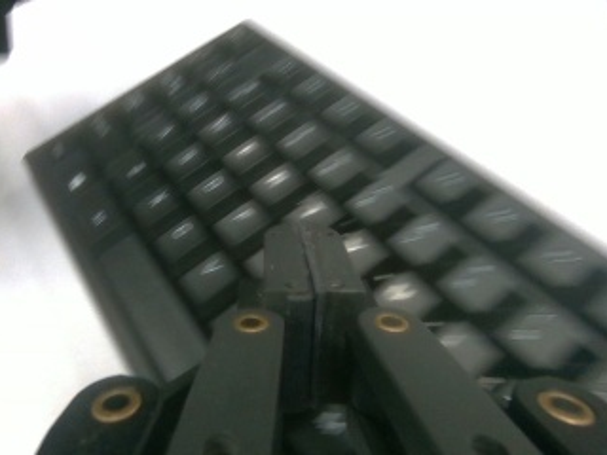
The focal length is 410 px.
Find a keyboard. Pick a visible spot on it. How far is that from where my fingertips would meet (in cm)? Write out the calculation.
Where the fingertips would meet: pixel (293, 259), depth ~ 11.2 cm
Keyboard: pixel (239, 146), depth ~ 15.4 cm
Ahead = object depth - fingertip depth = 15.4 - 11.2 = 4.2 cm
Right of the fingertips ~ -1.7 cm
Down from the fingertips ~ -3.9 cm
Distance = sqrt(ahead**2 + right**2 + down**2) = sqrt(4.2**2 + (-1.7)**2 + (-3.9)**2) = 6.0 cm
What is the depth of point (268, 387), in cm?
5.4
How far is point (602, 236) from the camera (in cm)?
13.7
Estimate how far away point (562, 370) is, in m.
0.098
